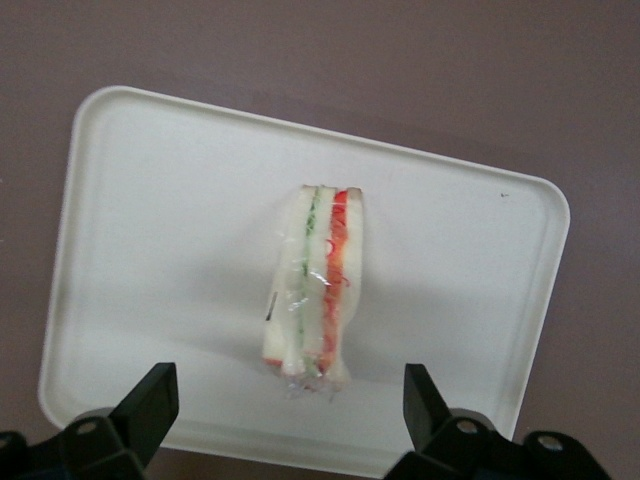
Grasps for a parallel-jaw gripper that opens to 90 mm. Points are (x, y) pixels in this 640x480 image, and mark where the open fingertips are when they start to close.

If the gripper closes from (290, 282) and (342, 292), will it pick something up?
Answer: No

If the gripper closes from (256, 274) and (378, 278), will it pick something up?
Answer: Yes

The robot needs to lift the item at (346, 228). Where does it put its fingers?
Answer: [[263, 277], [368, 296]]

